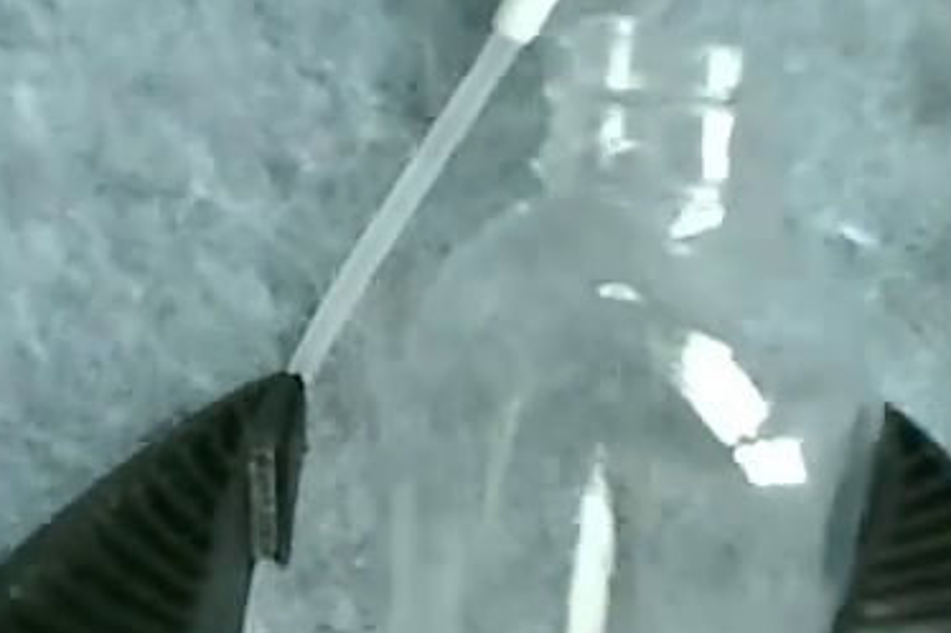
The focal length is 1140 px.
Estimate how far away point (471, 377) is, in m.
0.12
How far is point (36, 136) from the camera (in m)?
0.12
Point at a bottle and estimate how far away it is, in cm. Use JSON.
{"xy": [626, 420], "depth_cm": 12.0}
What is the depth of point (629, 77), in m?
0.12
